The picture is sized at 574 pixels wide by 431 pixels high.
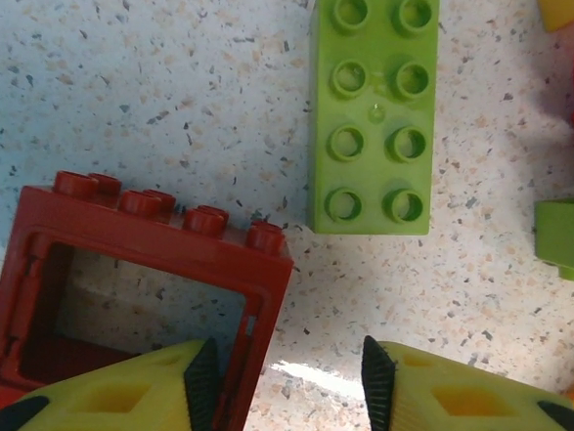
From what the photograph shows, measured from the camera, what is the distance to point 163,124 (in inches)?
4.51

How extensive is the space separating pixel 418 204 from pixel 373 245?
0.025 meters

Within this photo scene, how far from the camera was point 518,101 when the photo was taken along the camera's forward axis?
0.395ft

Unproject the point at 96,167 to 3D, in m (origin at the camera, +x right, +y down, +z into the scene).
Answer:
(-0.058, -0.014, 0.114)

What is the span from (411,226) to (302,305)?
43mm

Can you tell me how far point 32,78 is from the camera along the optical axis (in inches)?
4.38

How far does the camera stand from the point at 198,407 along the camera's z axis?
75mm

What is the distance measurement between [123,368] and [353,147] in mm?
73

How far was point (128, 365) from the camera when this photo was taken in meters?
0.073

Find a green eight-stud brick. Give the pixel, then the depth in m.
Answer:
(372,113), 0.097 m

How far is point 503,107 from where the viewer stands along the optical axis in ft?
0.395

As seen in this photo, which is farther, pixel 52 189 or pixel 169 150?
pixel 169 150

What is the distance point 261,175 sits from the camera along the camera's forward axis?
0.118 meters

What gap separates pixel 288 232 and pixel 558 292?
0.307 ft

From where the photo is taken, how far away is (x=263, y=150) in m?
0.117

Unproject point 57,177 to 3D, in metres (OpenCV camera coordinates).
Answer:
(-0.054, -0.009, 0.088)

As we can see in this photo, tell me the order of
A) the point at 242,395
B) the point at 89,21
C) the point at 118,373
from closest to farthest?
the point at 118,373 → the point at 242,395 → the point at 89,21

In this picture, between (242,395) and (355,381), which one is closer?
(242,395)
